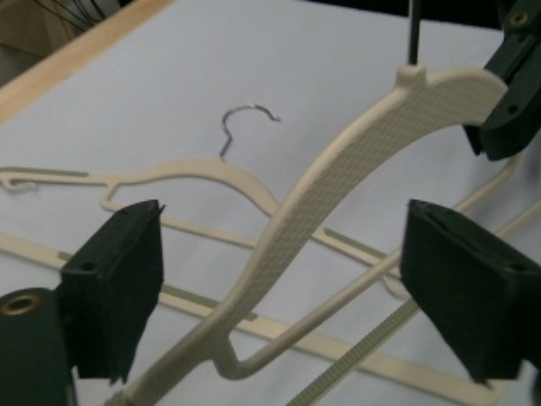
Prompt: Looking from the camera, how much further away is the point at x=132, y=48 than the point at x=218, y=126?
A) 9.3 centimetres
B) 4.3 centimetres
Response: A

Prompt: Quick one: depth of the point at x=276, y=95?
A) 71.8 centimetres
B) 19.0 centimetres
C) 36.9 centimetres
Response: C

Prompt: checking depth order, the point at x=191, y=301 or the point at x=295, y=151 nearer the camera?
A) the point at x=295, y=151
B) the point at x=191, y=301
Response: B

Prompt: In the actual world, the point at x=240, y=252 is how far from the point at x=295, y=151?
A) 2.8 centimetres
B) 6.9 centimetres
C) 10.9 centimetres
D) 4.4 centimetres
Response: C

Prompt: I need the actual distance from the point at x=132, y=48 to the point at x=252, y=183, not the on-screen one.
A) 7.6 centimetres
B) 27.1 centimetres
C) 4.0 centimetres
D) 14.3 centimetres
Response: B

